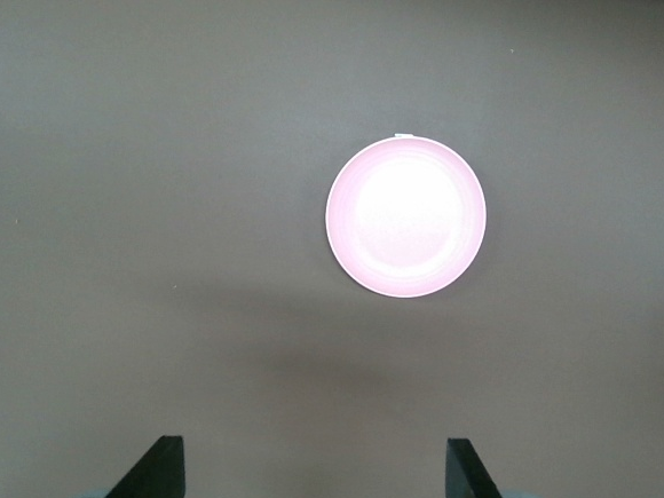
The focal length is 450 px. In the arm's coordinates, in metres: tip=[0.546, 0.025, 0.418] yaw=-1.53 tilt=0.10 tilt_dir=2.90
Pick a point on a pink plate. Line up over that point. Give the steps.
Pink plate: pixel (405, 215)
Going straight down, the gripper lands at: (345, 270)
Gap right in the image ≈ 0.078 m
Gap up in the image ≈ 0.066 m
Image right, in the arm's axes = (cos(yaw), sin(yaw)) = (cos(-1.53), sin(-1.53)) = (0.041, -0.999)
Image up, in the arm's axes = (-sin(yaw), cos(yaw)) = (0.999, 0.041)
Move = gap right × image right + gap up × image up = 0.078 × (0.041, -0.999) + 0.066 × (0.999, 0.041) = (0.069, -0.075) m
Target = tip + move = (0.546, 0.025) + (0.069, -0.075) = (0.615, -0.050) m
Distance to move = √(0.069² + (-0.075)²) = 0.102 m
Lined up to begin with (within 0.02 m)? 0.102 ≥ 0.02, so no
